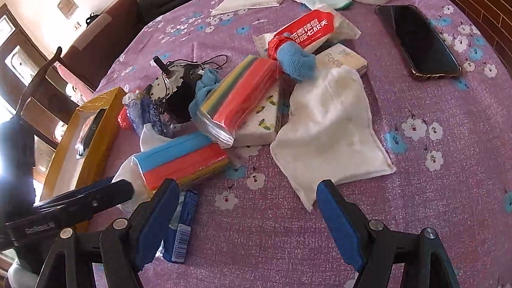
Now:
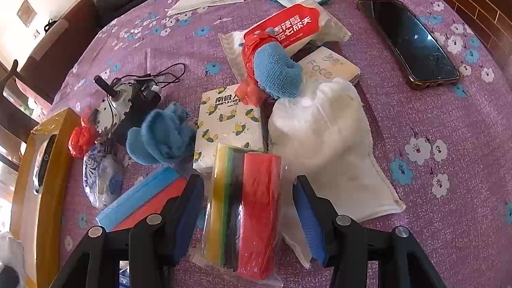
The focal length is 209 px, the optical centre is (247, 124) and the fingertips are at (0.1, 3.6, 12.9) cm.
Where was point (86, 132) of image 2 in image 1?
[139, 103]
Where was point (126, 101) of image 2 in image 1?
[178, 78]
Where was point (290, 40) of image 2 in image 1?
[311, 39]
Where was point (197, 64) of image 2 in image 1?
[237, 56]
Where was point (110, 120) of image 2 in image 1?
[163, 92]
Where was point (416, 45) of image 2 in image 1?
[422, 43]
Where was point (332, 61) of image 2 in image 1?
[344, 54]
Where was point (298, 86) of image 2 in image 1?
[313, 70]
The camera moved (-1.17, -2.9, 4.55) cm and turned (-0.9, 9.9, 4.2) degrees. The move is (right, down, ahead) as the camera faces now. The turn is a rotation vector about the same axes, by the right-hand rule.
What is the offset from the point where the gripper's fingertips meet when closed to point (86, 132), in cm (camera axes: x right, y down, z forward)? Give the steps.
Match in image 1: (139, 103)
Lens distortion: too large to triangulate
Estimated depth ≈ 20.8 cm
Right of the camera ≈ -20.6 cm
Down from the camera ≈ 1.0 cm
From the fingertips = (right, down, depth) − fingertips = (-20.6, 1.0, 20.8) − (0.1, 3.6, 12.9) = (-20.7, -2.6, 7.9) cm
Is that point where the fingertips would close? no
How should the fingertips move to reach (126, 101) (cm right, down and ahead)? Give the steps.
Match in image 1: (178, 78)
Lens distortion: large, but it has little effect on this depth
Without the rotation = (178, 78) rotated by (0.9, -9.9, -4.2) degrees = (131, 78)
Disparity in y = 78 − 101 = -23 px
Pixels from centre = 78 − 124 = -46 px
Depth = (focal length × move down − pixels from centre × move ahead) / disparity = (209 × (-2.9) − (-46) × 4.55) / (-23) = (-606.1 − (-209.3)) / (-23) = -396.8 / (-23) = 17.3 cm
Right of the camera ≈ -11.5 cm
Down from the camera ≈ -2.2 cm
From the fingertips = (right, down, depth) − fingertips = (-11.5, -2.2, 17.3) − (0.1, 3.6, 12.9) = (-11.6, -5.8, 4.4) cm
Is that point where the fingertips would close? no
